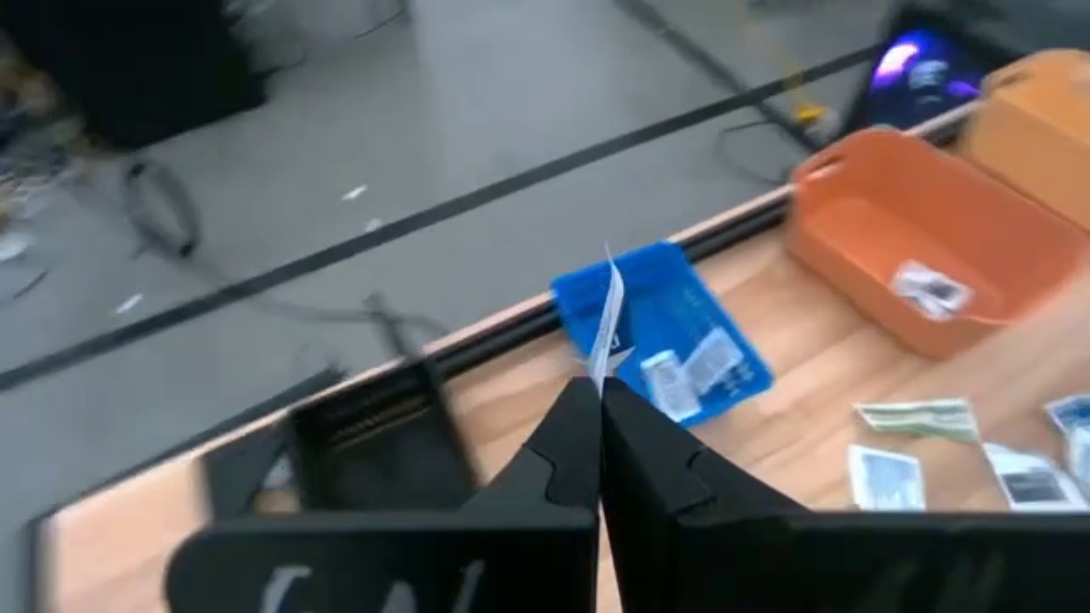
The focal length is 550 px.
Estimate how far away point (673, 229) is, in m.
1.69
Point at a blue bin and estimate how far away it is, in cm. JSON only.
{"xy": [675, 312], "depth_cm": 48.0}
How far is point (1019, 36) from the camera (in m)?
1.04
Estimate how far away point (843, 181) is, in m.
0.54
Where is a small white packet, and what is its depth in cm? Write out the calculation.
Position in the image: (888, 474)
Endpoints: (850, 477), (922, 477)
Apparent size = 922 - 850 = 72 px
True size ≈ 5.2 cm
Distance from the camera = focal length × true size / apparent size = 550 × 5.2 / 72 = 39.7 cm
